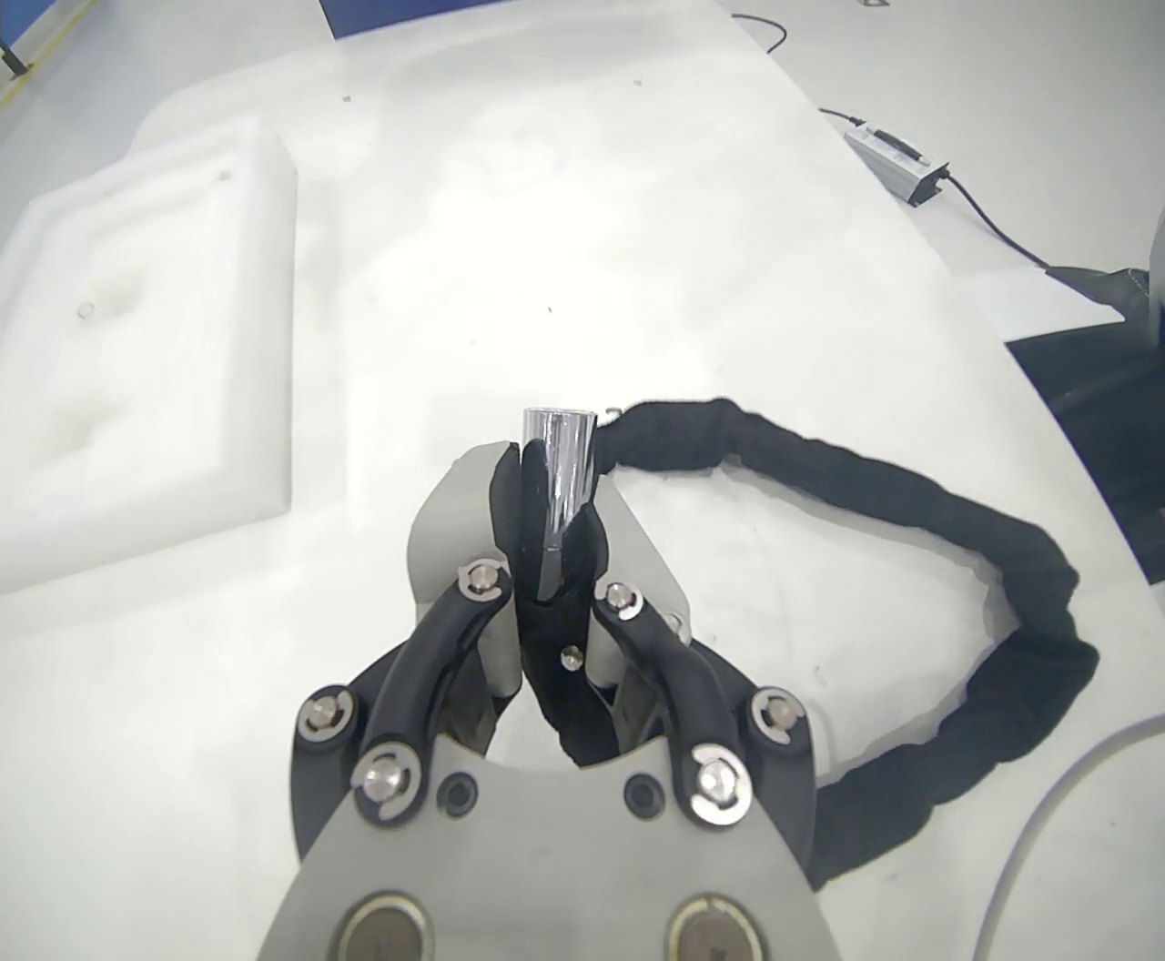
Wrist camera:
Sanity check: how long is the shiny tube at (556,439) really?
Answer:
It measures roughly 0.05 metres.
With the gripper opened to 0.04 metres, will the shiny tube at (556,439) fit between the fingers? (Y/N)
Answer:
Y.
